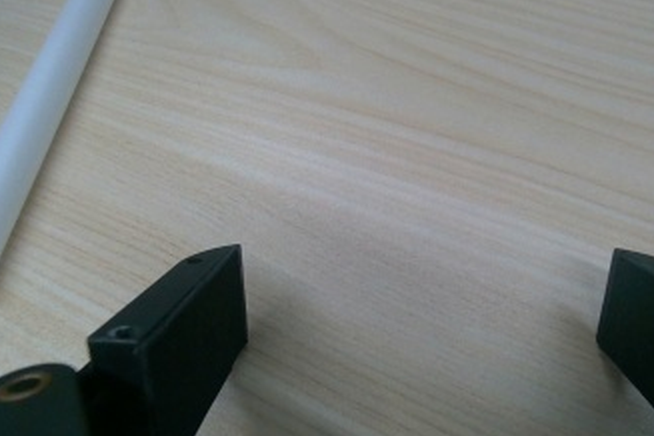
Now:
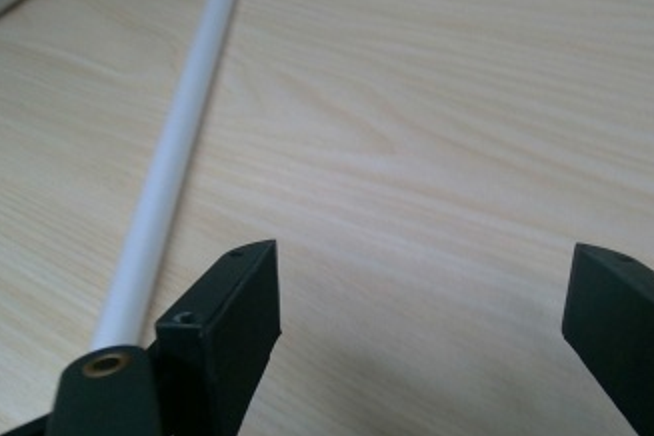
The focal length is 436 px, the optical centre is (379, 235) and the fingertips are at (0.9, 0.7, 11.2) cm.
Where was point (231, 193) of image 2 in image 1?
[130, 107]
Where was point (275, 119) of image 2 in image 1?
[188, 31]
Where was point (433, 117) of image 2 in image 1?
[367, 32]
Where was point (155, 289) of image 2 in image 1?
[25, 208]
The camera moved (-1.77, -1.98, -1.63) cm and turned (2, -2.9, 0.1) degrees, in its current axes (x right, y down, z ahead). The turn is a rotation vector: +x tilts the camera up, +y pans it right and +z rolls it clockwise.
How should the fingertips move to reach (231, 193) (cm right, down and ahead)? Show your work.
Match in image 1: (130, 107)
Lens distortion: small
Without the rotation = (130, 107) rotated by (-2, 2.9, -0.1) degrees = (160, 127)
Disparity in x = 160 − 231 = -71 px
Pixels from centre = 160 − 379 = -219 px
Depth = (focal length × move right − pixels from centre × move ahead) / disparity = (436 × (-1.77) − (-219) × (-1.63)) / (-71) = (-771.72 − 356.97) / (-71) = -1128.69 / (-71) = 15.9 cm
Right of the camera = (x − centre x) × depth / focal length = (231 − 379) × 15.9 / 436 = -5.4 cm
Down from the camera = (y − centre y) × depth / focal length = (193 − 235) × 15.9 / 436 = -1.5 cm
Offset = (right, down, depth) − fingertips = (-5.4, -1.5, 15.9) − (0.9, 0.7, 11.2) = (-6.3, -2.2, 4.7) cm
Would closing now pinch that exact spot? no
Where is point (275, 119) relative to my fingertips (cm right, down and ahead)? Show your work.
Match in image 1: (188, 31)
Lens distortion: small
Without the rotation = (188, 31) rotated by (-2, 2.9, -0.1) degrees = (216, 53)
Disparity in y = 53 − 119 = -66 px
Pixels from centre = 53 − 235 = -182 px
Depth = (focal length × move down − pixels from centre × move ahead) / disparity = (436 × (-1.98) − (-182) × (-1.63)) / (-66) = (-863.28 − 296.66) / (-66) = -1159.94 / (-66) = 17.6 cm
Right of the camera = (x − centre x) × depth / focal length = (275 − 379) × 17.6 / 436 = -4.2 cm
Down from the camera = (y − centre y) × depth / focal length = (119 − 235) × 17.6 / 436 = -4.7 cm
Offset = (right, down, depth) − fingertips = (-4.2, -4.7, 17.6) − (0.9, 0.7, 11.2) = (-5.1, -5.4, 6.4) cm
Would closing now pinch that exact spot? no
